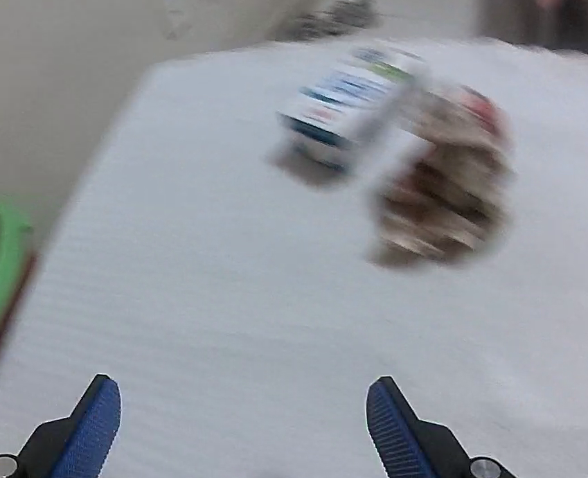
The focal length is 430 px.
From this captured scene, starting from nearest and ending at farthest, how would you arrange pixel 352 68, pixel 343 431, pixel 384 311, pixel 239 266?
pixel 343 431 → pixel 384 311 → pixel 239 266 → pixel 352 68

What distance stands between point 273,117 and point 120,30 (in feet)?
1.811

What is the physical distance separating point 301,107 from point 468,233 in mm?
136

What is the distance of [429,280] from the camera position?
23.5 centimetres

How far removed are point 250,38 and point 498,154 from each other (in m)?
1.045

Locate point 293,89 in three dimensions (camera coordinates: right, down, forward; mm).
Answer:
(2, -130, 354)

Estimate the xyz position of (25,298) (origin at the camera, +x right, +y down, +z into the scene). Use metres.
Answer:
(-0.214, 0.045, 0.291)

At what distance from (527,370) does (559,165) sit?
0.154 m

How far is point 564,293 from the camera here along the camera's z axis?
212 mm

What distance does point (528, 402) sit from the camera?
184 millimetres

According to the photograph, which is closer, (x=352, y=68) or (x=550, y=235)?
(x=550, y=235)

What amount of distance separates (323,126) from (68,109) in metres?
0.569

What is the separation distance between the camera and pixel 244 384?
8.75 inches

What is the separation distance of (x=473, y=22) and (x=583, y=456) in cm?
134.9

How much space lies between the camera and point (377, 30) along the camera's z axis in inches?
47.20

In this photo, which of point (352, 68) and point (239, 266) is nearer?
point (239, 266)

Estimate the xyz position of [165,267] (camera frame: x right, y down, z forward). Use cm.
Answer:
(-8.7, 1.8, 27.9)

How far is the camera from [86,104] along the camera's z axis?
67.2 cm

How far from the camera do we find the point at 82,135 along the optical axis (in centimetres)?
68.1

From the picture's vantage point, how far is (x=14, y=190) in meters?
0.576

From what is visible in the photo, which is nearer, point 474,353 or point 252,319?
point 474,353

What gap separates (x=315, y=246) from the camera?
26.4 cm

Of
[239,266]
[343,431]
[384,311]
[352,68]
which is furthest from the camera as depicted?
[352,68]
